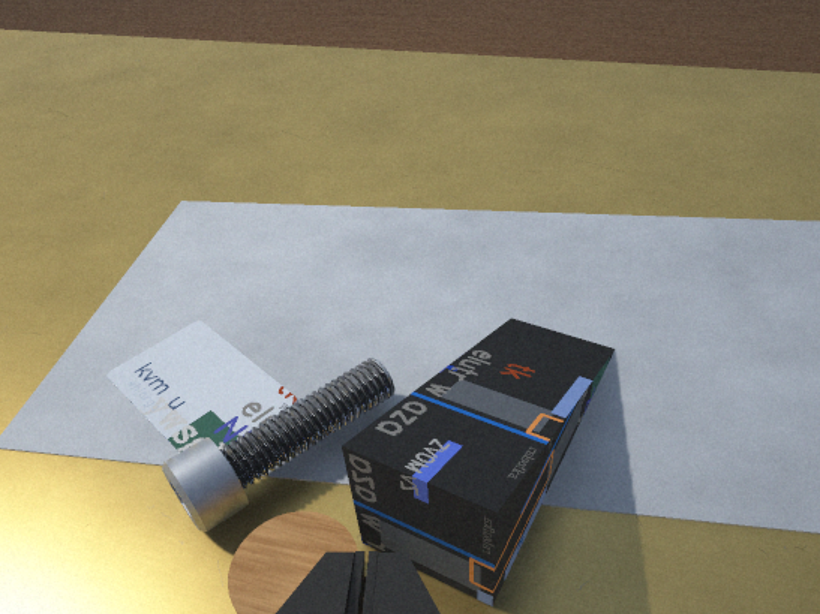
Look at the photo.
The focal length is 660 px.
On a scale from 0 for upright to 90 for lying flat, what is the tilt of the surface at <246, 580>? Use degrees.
90

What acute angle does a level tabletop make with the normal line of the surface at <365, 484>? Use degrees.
0

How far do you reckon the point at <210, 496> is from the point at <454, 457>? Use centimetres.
9

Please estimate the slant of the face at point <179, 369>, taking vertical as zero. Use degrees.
90

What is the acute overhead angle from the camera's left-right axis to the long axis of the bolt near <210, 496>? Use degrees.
39

